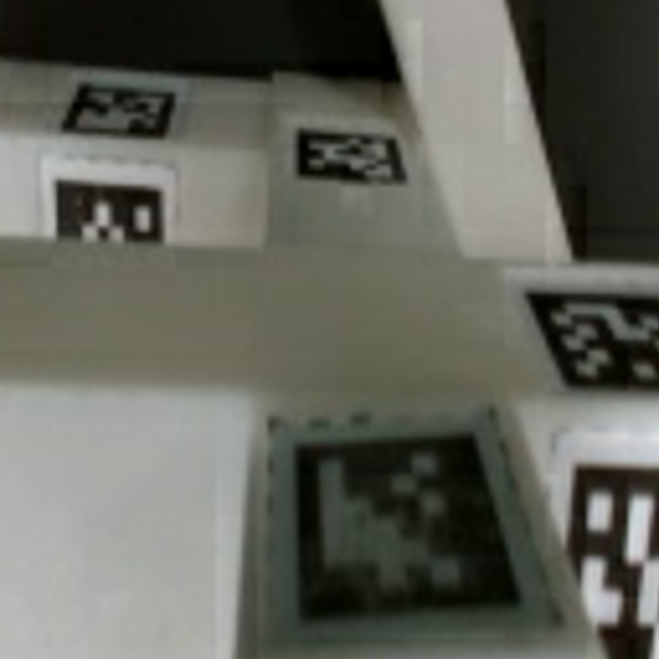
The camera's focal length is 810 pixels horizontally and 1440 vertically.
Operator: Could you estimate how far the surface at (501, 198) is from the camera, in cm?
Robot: 15.7 centimetres
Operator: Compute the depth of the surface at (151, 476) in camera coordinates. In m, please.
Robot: 0.087 metres
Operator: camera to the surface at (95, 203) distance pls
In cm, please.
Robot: 14.0 centimetres
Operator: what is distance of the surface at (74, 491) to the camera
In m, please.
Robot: 0.087 metres
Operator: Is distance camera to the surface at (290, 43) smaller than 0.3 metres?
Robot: yes
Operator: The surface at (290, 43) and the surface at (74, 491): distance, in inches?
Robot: 4.4 inches
